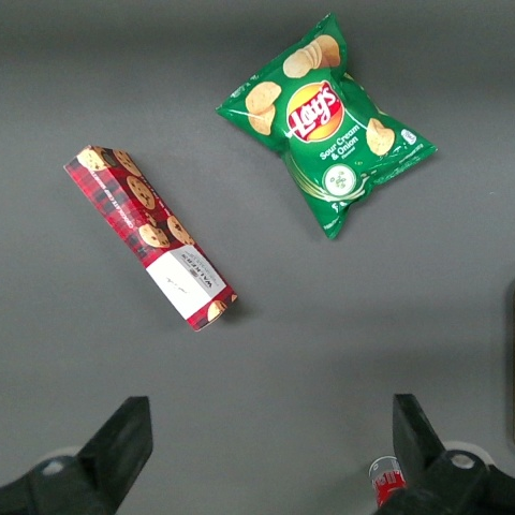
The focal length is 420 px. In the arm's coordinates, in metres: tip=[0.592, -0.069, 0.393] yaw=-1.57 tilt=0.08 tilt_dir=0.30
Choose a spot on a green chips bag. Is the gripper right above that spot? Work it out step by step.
Green chips bag: at (302, 106)
Spot straight below the gripper: (295, 275)
Error right in the picture ≈ 0.011 m
Error up in the picture ≈ 0.194 m
Picture right, in the arm's axes = (cos(yaw), sin(yaw)) = (cos(-1.57), sin(-1.57)) = (0.001, -1.000)
Picture up, in the arm's axes = (-sin(yaw), cos(yaw)) = (1.000, 0.001)
Move = error right * picture right + error up * picture up = 0.011 * (0.001, -1.000) + 0.194 * (1.000, 0.001) = (0.194, -0.011) m
Goal = tip + move = (0.592, -0.069) + (0.194, -0.011) = (0.786, -0.080) m
Distance to move = sqrt(0.194^2 + (-0.011)^2) = 0.194 m
Lined up (within 0.02 m)? 0.194 >= 0.02, so no
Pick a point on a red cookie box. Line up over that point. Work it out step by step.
Red cookie box: at (106, 174)
Spot straight below the gripper: (295, 275)
Error right in the picture ≈ -0.206 m
Error up in the picture ≈ 0.124 m
Picture right, in the arm's axes = (cos(yaw), sin(yaw)) = (cos(-1.57), sin(-1.57)) = (0.001, -1.000)
Picture up, in the arm's axes = (-sin(yaw), cos(yaw)) = (1.000, 0.001)
Move = error right * picture right + error up * picture up = -0.206 * (0.001, -1.000) + 0.124 * (1.000, 0.001) = (0.124, 0.206) m
Goal = tip + move = (0.592, -0.069) + (0.124, 0.206) = (0.716, 0.137) m
Distance to move = sqrt(0.124^2 + 0.206^2) = 0.240 m
Lined up before moving (within 0.02 m)? 0.240 >= 0.02, so no
